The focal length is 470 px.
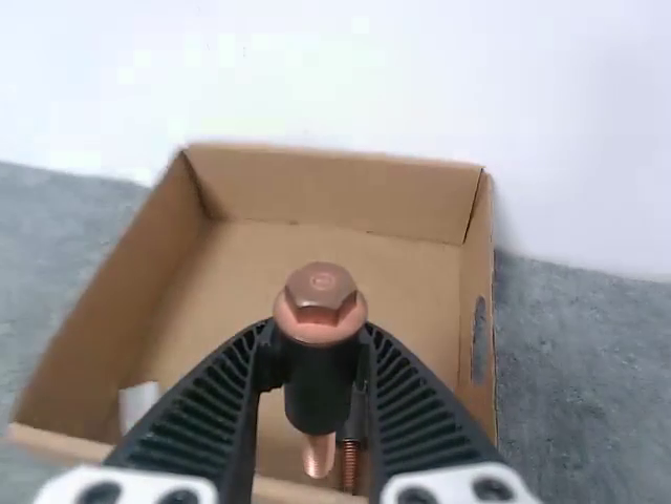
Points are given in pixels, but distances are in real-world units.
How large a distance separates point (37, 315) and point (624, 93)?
359 millimetres

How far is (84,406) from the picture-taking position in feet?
0.748

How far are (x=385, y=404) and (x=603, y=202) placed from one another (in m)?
0.242

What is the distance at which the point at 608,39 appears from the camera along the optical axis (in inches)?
8.52

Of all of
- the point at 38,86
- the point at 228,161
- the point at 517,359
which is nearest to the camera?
the point at 517,359

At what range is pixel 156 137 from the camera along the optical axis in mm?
336

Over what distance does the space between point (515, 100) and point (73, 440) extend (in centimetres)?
25.6

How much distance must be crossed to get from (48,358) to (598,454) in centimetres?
26.5

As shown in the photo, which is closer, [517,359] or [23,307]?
[517,359]

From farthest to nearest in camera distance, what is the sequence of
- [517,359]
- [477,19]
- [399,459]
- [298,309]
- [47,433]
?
[517,359] → [477,19] → [47,433] → [298,309] → [399,459]

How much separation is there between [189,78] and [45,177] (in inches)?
7.24

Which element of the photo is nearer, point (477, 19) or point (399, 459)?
point (399, 459)

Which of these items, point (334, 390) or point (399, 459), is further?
point (334, 390)

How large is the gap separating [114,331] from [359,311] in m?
0.186

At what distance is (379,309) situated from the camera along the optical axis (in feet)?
0.973

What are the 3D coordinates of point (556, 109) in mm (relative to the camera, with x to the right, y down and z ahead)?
(110, -74, 248)

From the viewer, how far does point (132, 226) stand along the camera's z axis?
26.0 centimetres

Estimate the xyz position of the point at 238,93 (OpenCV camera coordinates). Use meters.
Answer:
(-0.066, -0.097, 0.291)

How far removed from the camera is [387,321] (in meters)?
0.290

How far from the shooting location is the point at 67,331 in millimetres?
217

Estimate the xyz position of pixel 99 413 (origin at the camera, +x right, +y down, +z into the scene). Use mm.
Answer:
(-124, 81, 239)

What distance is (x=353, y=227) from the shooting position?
1.062ft

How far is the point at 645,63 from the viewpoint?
220 millimetres
